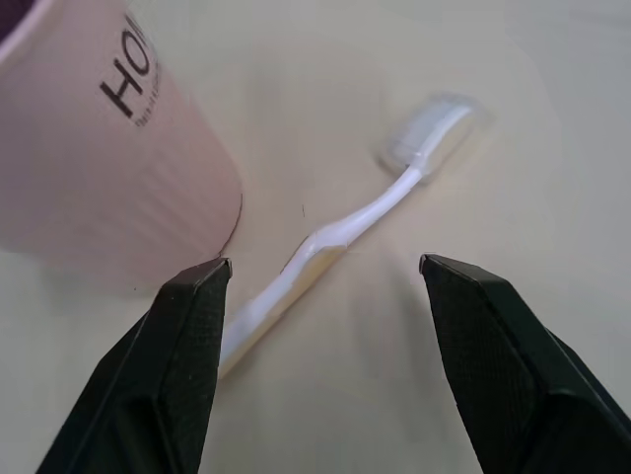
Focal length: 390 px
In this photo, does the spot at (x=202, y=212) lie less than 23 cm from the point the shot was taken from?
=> Yes
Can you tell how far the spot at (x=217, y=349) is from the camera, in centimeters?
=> Around 9 cm
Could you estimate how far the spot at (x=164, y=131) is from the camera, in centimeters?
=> Around 11 cm
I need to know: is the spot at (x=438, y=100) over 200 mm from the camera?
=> No
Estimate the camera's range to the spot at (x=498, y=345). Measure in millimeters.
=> Around 65 mm
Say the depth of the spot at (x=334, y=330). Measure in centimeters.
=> Around 13 cm
